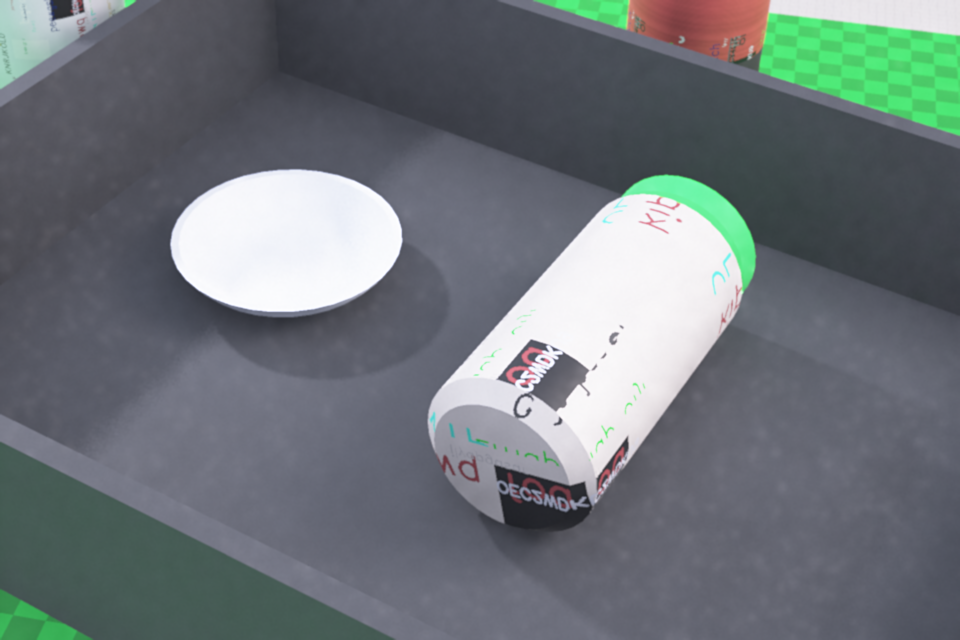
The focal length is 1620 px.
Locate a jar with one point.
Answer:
[592, 355]

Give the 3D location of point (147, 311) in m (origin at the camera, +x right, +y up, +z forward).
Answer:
(-0.126, 0.003, 0.613)

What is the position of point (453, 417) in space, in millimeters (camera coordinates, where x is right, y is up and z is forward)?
(-8, -31, 512)

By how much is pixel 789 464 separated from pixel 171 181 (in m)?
0.284

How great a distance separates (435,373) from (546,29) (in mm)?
154

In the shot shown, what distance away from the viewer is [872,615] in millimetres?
512

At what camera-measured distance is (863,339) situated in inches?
24.12

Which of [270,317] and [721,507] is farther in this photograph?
[270,317]

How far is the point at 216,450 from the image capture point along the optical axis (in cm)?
55.9

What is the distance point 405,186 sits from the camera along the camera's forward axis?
0.678m

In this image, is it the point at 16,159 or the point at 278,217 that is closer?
the point at 16,159

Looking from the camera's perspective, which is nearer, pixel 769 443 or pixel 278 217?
pixel 769 443

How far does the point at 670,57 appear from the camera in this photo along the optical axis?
62.6cm

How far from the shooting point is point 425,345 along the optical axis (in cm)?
60.3

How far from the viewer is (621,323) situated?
0.526 m

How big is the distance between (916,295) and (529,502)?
0.666ft

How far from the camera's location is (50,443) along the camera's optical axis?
18.07 inches

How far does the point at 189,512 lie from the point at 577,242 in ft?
0.614
